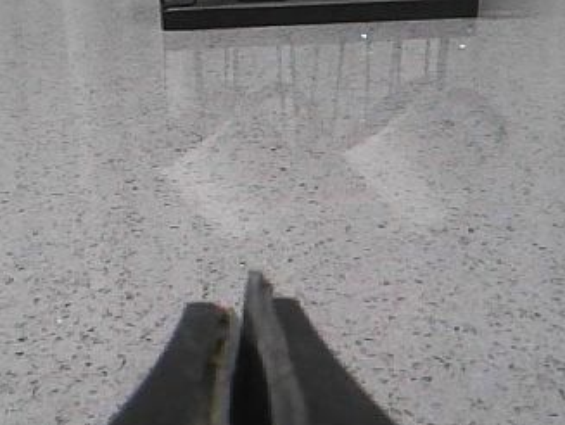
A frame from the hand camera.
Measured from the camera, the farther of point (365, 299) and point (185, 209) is point (185, 209).
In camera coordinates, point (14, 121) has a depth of 42.6 cm.
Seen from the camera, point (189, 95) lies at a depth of 46.0 cm.
